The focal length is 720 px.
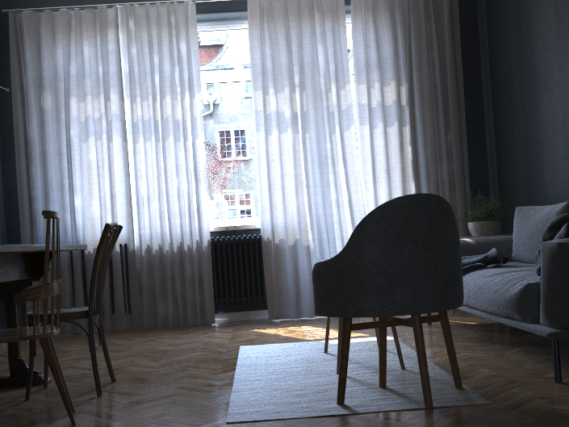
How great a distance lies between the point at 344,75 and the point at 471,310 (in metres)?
2.87

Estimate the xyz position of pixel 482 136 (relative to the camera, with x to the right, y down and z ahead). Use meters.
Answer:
(1.76, -0.69, 6.41)

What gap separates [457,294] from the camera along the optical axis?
9.26 ft

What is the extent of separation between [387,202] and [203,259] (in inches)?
141

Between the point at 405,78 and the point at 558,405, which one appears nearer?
the point at 558,405

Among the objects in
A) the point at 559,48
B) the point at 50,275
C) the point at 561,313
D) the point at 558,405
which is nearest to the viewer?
the point at 558,405

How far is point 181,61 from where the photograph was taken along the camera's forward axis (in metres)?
6.13

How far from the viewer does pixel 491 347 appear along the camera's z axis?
3.97 metres

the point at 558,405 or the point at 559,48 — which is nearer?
the point at 558,405

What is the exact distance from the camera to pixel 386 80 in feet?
20.3

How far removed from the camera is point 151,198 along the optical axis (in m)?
6.07

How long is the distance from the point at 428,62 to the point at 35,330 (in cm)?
447

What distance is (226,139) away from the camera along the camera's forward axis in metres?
6.54

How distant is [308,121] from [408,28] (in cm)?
117

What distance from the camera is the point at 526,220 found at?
15.2ft

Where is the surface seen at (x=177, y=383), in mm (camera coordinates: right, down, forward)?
(-533, 842, 3526)

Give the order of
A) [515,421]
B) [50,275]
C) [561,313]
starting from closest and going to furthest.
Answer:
1. [515,421]
2. [561,313]
3. [50,275]

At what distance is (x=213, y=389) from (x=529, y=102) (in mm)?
3432

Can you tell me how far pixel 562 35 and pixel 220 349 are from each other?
3.04m

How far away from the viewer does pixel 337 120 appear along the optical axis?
20.3 feet

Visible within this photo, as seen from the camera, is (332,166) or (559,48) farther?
(332,166)

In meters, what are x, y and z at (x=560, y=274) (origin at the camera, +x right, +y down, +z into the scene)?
(1.13, 0.25, 2.94)

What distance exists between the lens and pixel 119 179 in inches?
242
